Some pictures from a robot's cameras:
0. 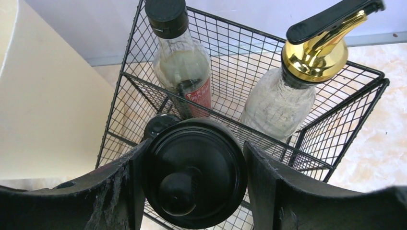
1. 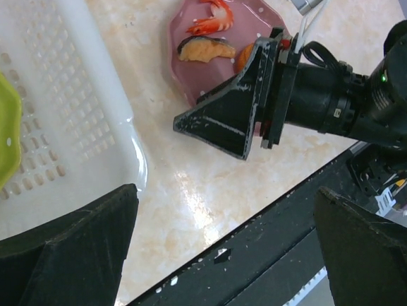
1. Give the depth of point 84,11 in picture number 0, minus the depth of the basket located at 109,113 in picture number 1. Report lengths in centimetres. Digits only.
16.0
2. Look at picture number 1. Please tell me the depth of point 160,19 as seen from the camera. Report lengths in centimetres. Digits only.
36.1
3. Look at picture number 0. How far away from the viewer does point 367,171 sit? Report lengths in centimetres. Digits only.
36.9
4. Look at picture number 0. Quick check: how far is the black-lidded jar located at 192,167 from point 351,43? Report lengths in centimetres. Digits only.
50.6
